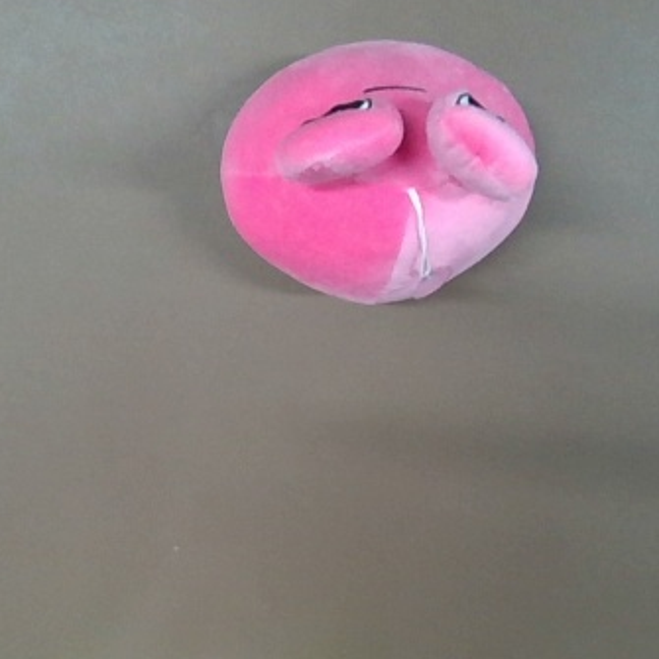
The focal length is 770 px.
### Answer true or false: the ear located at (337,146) would be the shorter one if set beside the pink toy.
True.

### Which of the ear or the pink toy would be the wrong answer to 'which is smaller in real life?'
The pink toy.

